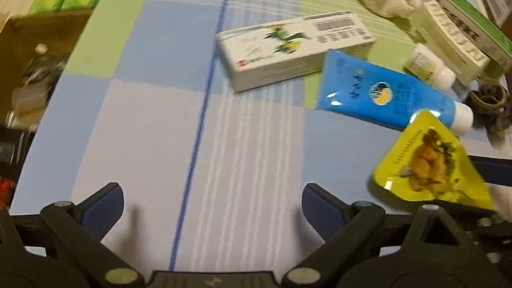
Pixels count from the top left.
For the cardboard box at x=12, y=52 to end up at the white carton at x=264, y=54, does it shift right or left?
Right.
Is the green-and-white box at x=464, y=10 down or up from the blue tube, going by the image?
Up.
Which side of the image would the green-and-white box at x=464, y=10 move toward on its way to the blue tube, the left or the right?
Left.
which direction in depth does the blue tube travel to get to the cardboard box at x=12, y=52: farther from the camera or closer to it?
Farther.
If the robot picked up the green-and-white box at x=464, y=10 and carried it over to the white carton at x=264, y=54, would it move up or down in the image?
Down.
